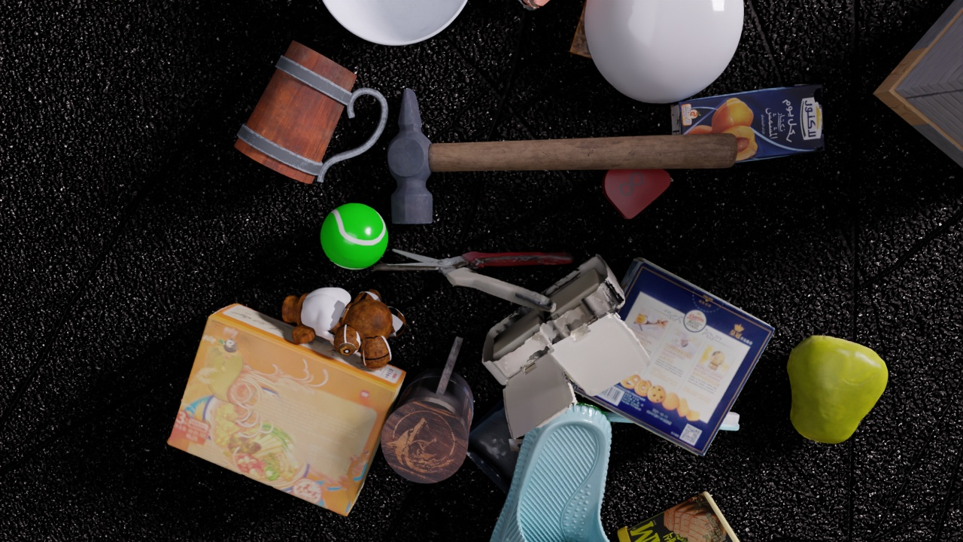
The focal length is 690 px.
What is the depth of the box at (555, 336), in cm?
62.3
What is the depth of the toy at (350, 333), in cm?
68.6
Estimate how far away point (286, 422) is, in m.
0.664
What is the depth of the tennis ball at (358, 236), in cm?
67.6
